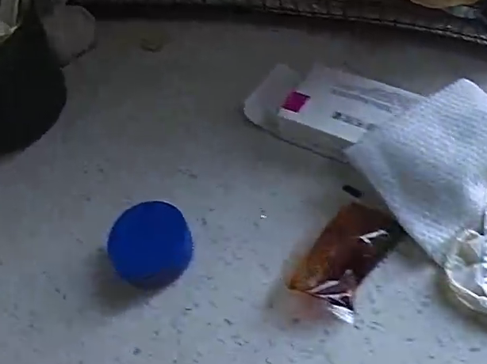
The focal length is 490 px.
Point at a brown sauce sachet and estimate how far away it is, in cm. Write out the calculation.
Position in the image: (341, 259)
Endpoints: (317, 237), (370, 271)
Size in pixels = √((370 − 317)² + (271 − 237)²) = 63 px
True size ≈ 3.2 cm
Distance = focal length × true size ÷ size in pixels = 490 × 3.2 ÷ 63 = 24.9 cm
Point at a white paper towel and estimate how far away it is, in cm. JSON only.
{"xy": [439, 165], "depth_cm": 24.4}
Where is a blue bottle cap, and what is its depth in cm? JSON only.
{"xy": [149, 245], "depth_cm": 23.6}
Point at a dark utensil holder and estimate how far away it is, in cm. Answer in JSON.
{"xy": [15, 85], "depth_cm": 25.9}
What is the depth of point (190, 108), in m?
0.310
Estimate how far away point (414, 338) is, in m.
0.229
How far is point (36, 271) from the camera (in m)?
0.250
